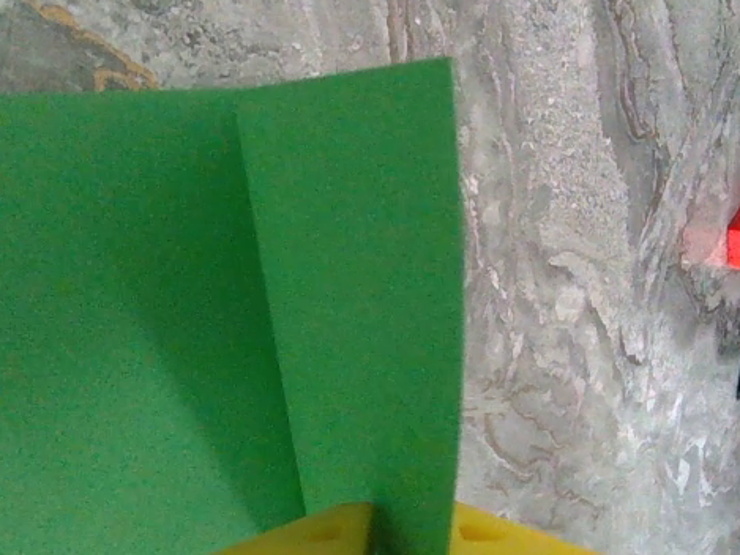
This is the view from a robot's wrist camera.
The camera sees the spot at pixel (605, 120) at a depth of 23.5 cm.
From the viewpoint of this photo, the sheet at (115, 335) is 10.6 cm away.
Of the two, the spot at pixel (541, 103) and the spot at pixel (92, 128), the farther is the spot at pixel (541, 103).
